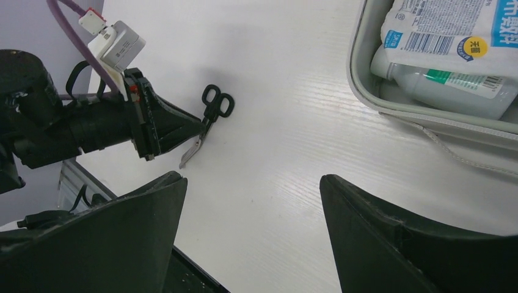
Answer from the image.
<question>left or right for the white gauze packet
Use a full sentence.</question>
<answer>From the hand's current position, the white gauze packet is to the right.</answer>
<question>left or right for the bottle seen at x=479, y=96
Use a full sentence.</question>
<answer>From the hand's current position, the bottle is to the right.</answer>
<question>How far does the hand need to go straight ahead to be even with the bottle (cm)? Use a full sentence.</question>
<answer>The fingertips would come level with the bottle after a forward move of 6.0 cm.</answer>
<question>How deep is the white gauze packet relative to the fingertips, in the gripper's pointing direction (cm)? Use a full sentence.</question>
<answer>Depth-wise, along the approach, the white gauze packet lies in front of the fingers by 9.3 cm.</answer>
